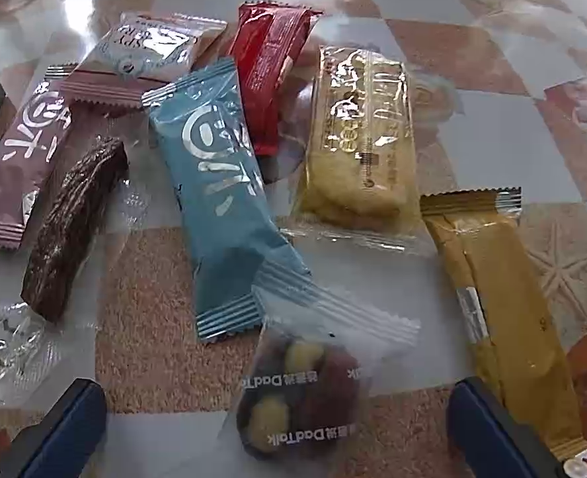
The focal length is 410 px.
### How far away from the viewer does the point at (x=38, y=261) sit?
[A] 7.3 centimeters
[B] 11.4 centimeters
[B] 11.4 centimeters

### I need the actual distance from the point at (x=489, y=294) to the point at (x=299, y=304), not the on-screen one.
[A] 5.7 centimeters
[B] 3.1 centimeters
[A] 5.7 centimeters

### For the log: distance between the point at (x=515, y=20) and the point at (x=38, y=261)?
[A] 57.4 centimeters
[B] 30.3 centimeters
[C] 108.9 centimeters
[B] 30.3 centimeters

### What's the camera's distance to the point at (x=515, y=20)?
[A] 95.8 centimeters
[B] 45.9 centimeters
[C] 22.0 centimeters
[C] 22.0 centimeters

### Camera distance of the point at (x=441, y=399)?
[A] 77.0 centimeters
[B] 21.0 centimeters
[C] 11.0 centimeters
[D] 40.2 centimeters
[C] 11.0 centimeters

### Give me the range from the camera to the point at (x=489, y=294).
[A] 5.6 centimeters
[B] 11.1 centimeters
[B] 11.1 centimeters

